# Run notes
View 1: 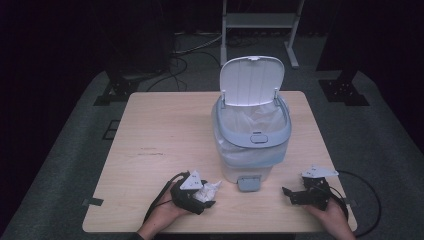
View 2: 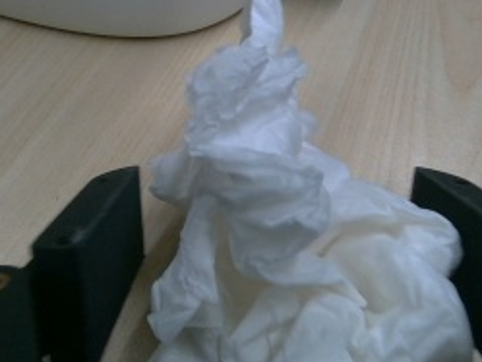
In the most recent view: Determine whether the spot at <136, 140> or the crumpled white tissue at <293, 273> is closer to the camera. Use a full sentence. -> Of the spot at <136, 140> and the crumpled white tissue at <293, 273>, the shallower in depth is the crumpled white tissue at <293, 273>.
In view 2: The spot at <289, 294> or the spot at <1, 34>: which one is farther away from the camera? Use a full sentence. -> Out of the spot at <289, 294> and the spot at <1, 34>, the one further from the camera is the spot at <1, 34>.
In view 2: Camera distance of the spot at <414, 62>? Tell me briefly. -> The spot at <414, 62> sits 144 mm from the camera.
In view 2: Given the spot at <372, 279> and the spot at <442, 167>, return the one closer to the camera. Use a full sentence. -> Looking at the spot at <372, 279> and the spot at <442, 167>, the camera sits closer to the spot at <372, 279>.
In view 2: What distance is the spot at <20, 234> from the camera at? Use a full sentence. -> The spot at <20, 234> has a depth from the camera of 112 mm.
